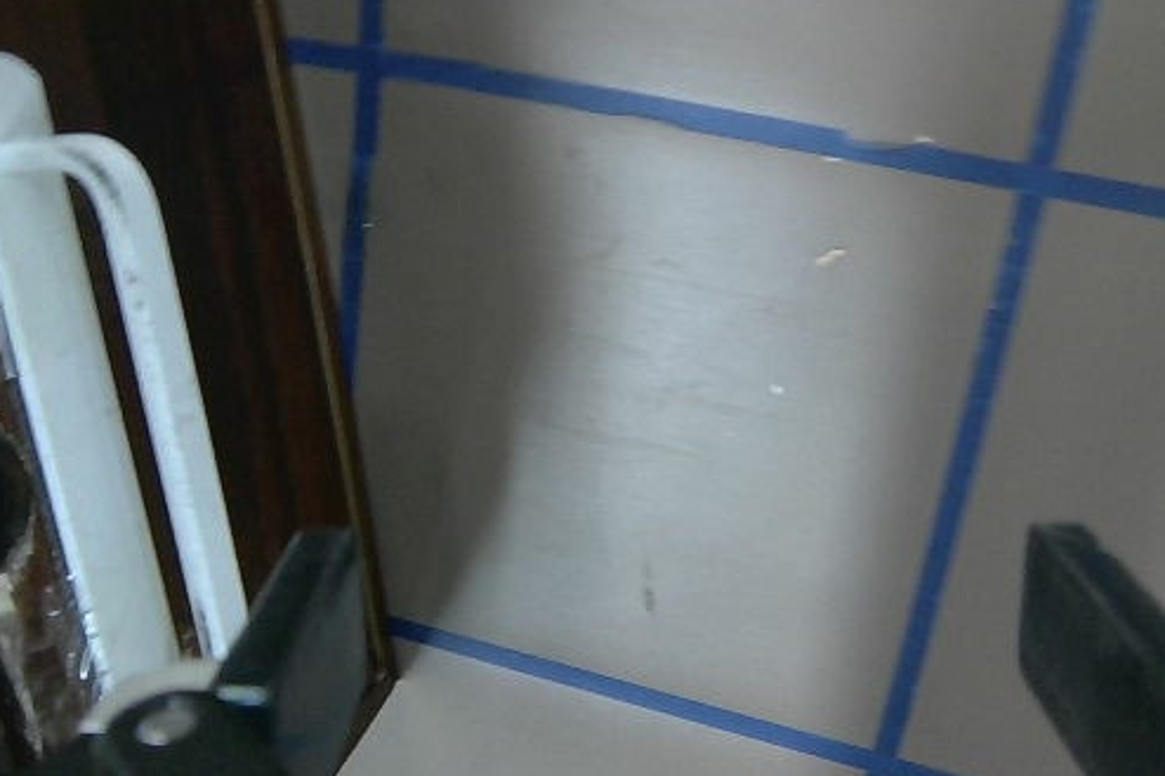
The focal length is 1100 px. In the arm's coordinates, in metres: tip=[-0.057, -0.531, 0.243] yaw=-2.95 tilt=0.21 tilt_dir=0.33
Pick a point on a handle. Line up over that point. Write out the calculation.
Handle: pixel (15, 159)
Going straight down, the gripper lands at: (797, 238)
Error right in the image ≈ -0.172 m
Error up in the image ≈ 0.047 m
Image right, in the arm's axes = (cos(yaw), sin(yaw)) = (cos(-2.95), sin(-2.95)) = (-0.982, -0.190)
Image up, in the arm's axes = (-sin(yaw), cos(yaw)) = (0.190, -0.982)
Move = error right · image right + error up · image up = -0.172 · (-0.982, -0.190) + 0.047 · (0.190, -0.982) = (0.178, -0.013) m
Target = tip + move = (-0.057, -0.531) + (0.178, -0.013) = (0.121, -0.544) m
Length of the move = √(0.178² + (-0.013)²) = 0.178 m
Already lined up (within 0.02 m)? 0.178 ≥ 0.02, so no
